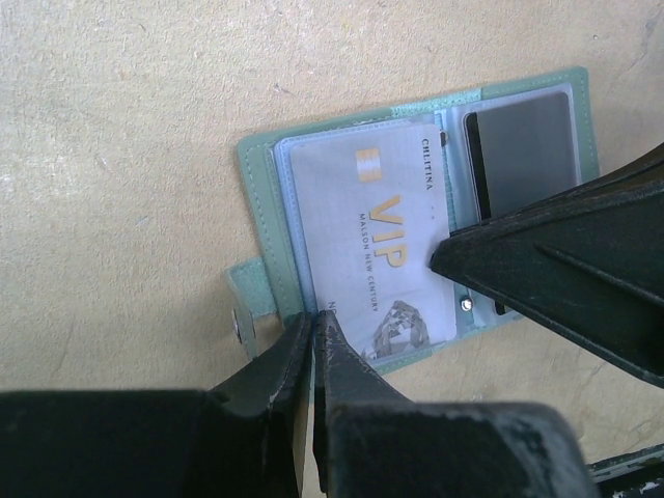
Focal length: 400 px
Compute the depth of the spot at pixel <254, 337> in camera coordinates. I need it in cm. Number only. 14.9
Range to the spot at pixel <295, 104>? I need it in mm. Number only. 141
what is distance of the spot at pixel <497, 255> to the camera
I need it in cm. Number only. 14.0
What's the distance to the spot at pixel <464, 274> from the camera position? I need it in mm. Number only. 146
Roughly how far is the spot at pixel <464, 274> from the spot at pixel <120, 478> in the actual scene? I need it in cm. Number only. 13.3
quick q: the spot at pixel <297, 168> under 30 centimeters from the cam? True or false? True
